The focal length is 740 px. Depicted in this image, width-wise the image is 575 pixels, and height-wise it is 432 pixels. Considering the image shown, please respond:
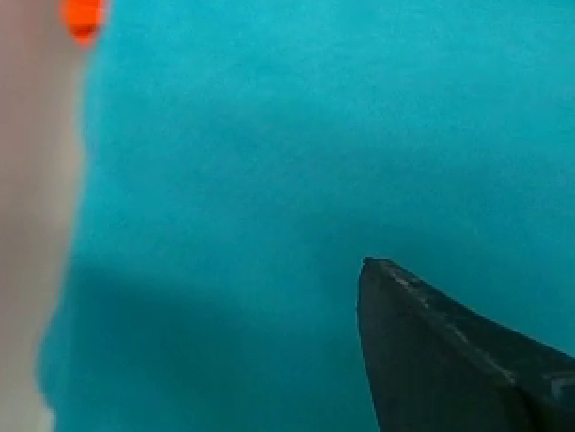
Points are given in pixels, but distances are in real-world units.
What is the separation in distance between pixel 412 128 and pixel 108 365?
11.2 cm

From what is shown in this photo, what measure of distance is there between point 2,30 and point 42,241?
8.0cm

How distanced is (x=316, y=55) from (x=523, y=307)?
0.088 m

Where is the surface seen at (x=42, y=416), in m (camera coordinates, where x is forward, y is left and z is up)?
(0.286, 0.098, -0.080)

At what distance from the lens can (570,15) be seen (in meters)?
0.203

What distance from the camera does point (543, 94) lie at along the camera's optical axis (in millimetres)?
202

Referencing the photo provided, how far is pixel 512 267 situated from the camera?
0.204 metres

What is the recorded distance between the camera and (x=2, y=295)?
0.276 meters

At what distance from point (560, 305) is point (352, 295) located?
0.053 meters

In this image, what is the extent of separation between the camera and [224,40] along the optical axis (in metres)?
0.217

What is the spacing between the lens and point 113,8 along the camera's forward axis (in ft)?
0.729

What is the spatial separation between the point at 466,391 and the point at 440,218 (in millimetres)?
112

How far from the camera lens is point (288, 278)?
212 mm

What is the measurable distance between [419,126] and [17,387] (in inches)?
7.29

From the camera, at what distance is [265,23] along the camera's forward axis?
0.216 metres

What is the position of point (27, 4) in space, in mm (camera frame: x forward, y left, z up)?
(253, 93, 76)

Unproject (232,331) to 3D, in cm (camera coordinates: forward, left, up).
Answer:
(21.3, 1.6, -3.3)

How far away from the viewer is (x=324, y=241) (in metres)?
0.211
